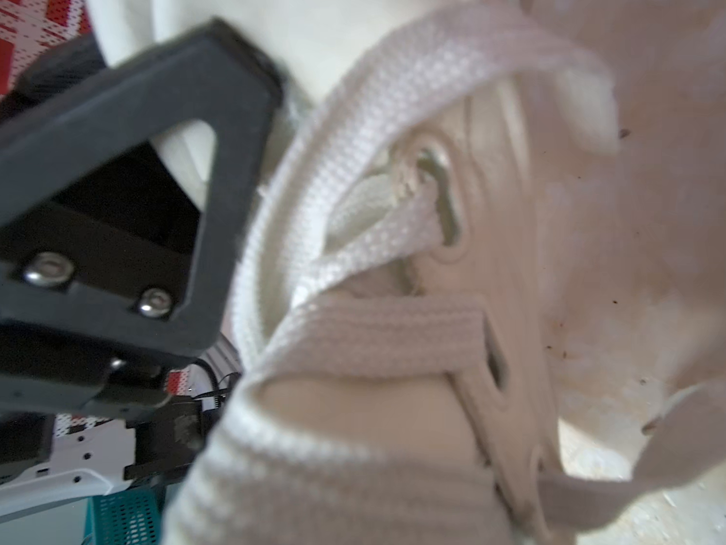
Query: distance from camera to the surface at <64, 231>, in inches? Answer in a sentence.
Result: In camera coordinates, the surface at <64, 231> has a depth of 3.2 in.
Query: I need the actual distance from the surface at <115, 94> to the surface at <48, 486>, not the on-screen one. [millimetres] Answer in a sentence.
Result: The surface at <115, 94> and the surface at <48, 486> sit about 419 mm from each other.
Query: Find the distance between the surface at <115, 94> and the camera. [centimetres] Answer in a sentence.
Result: Relative to the camera, the surface at <115, 94> sits at a depth of 6.6 cm.
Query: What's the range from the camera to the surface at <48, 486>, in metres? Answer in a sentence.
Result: The depth of the surface at <48, 486> is 0.339 m.
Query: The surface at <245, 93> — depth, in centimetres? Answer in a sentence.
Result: Measured from the camera, the surface at <245, 93> is 6.3 cm away.
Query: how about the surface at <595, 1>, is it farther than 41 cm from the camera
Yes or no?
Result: No
